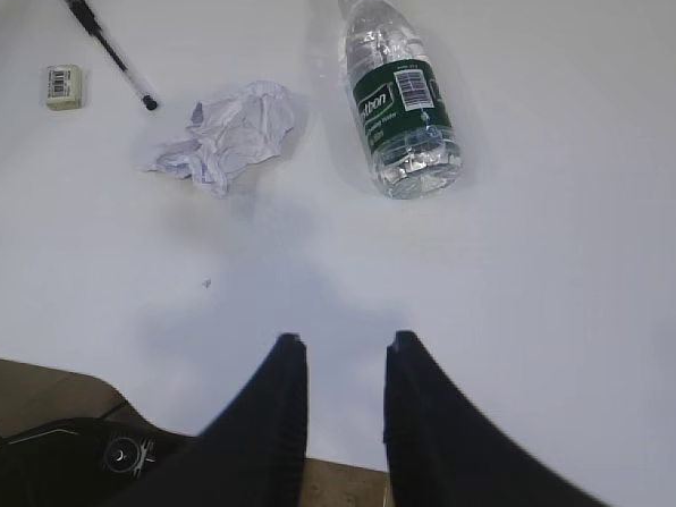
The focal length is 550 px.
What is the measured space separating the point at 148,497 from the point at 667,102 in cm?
50.3

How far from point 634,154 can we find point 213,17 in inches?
14.02

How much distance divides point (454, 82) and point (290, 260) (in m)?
0.199

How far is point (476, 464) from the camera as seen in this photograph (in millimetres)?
72

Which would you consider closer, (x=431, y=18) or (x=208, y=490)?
(x=208, y=490)

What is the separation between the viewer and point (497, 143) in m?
0.434

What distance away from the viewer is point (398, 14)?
0.410 m

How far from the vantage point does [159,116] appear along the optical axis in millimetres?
429

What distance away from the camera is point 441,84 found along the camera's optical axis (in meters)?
0.447

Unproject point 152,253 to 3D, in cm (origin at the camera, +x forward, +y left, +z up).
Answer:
(39.9, 13.1, 0.0)

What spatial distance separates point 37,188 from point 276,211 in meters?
0.172

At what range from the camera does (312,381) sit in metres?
0.378

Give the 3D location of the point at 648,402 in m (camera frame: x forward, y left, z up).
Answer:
(0.381, -0.211, -0.101)

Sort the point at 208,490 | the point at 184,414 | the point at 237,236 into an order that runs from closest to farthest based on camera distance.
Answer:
the point at 208,490, the point at 184,414, the point at 237,236

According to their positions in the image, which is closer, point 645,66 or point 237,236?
point 237,236

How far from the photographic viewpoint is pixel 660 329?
15.56 inches

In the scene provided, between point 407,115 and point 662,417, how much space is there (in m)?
0.268

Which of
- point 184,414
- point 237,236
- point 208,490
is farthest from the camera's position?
point 237,236

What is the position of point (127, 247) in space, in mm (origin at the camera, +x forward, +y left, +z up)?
(399, 149, 4)

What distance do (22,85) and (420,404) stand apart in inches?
17.91

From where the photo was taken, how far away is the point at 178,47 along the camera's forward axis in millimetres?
447

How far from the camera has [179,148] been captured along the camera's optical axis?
14.71 inches

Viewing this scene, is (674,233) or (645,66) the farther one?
(645,66)
